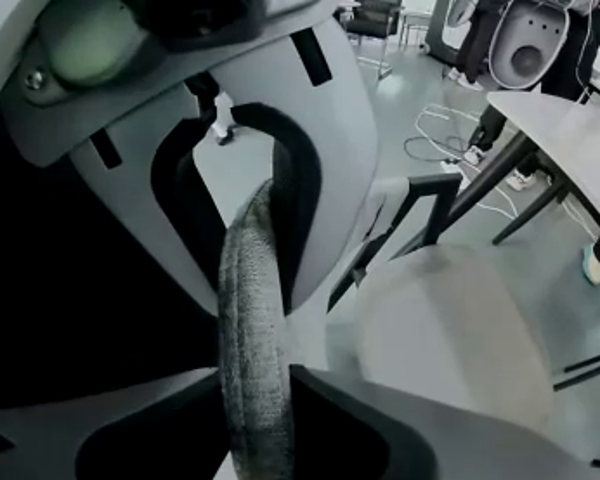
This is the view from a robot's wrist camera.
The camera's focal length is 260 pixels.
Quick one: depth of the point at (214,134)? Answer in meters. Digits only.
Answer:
1.56
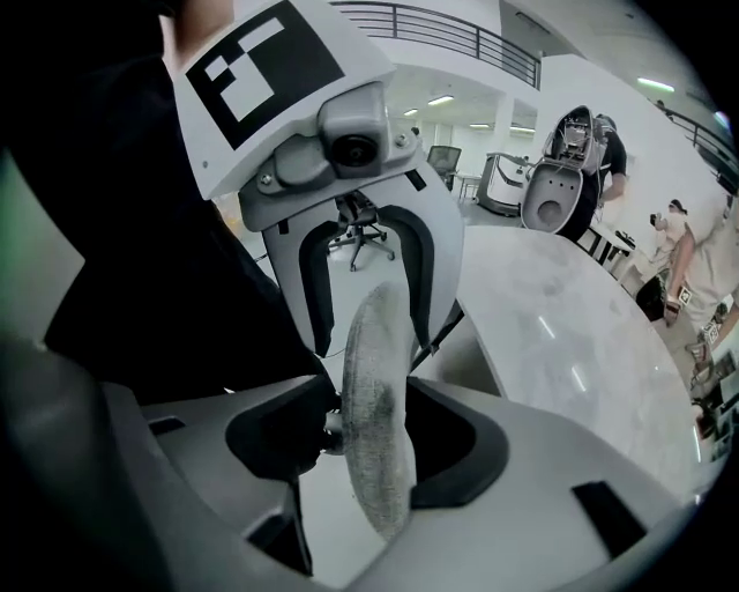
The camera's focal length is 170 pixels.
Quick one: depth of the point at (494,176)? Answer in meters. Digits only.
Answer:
2.32
